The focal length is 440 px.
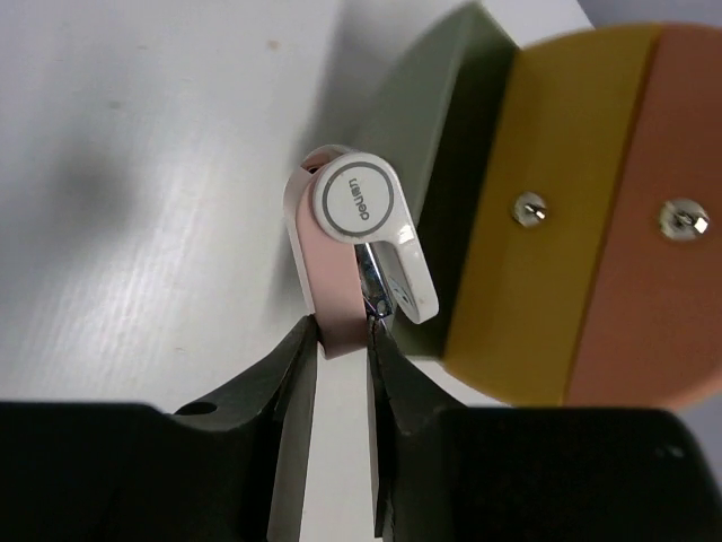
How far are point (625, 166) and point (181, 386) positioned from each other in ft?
0.934

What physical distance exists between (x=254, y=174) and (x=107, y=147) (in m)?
0.085

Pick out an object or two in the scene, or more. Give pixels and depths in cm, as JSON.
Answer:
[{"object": "worktop", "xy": [147, 169], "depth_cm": 24.3}, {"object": "yellow drawer", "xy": [553, 136], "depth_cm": 25.3}, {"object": "grey-green drawer", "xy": [434, 125], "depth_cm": 24.4}]

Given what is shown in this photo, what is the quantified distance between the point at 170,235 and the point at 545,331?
0.220 meters

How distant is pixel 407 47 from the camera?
35.4 centimetres

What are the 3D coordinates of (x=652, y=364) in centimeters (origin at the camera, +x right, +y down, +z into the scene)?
(13.8, 4.1, 20.7)

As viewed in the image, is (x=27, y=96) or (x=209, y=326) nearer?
(x=27, y=96)

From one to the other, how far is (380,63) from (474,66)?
10.3cm

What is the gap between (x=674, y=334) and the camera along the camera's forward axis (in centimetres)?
20.2

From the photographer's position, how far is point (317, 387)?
35.6 cm

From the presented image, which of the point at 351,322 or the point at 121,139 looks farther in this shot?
the point at 121,139

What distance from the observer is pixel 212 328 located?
0.285 m

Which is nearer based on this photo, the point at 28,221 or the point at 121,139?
the point at 28,221

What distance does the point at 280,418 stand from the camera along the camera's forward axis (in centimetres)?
7.0

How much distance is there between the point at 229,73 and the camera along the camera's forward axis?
0.264m

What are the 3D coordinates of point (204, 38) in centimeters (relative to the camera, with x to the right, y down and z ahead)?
(-9.0, -13.7, 25.1)

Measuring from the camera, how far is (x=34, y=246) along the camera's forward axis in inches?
8.47

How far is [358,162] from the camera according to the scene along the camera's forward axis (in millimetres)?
124
